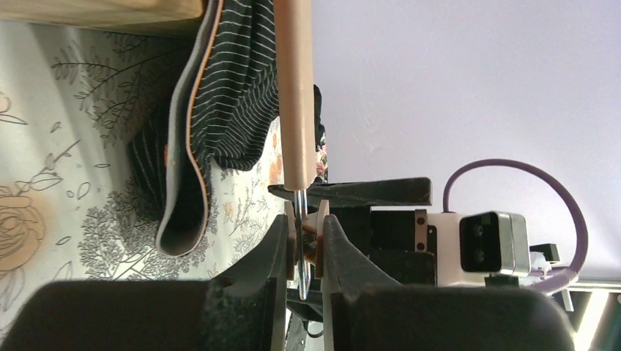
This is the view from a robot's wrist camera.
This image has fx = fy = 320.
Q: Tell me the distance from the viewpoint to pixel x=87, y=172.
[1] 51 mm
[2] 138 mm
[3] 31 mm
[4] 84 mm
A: 2
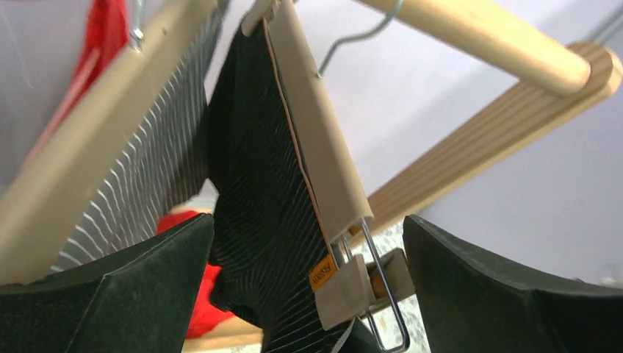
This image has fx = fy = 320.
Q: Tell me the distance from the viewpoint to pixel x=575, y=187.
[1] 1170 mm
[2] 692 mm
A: 2
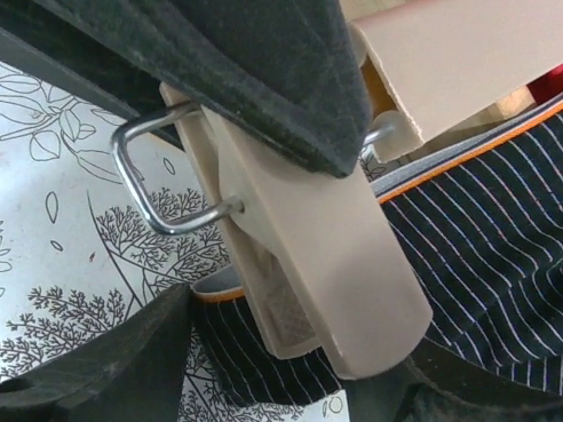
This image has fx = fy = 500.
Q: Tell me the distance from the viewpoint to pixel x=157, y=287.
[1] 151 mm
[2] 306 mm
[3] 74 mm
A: 1
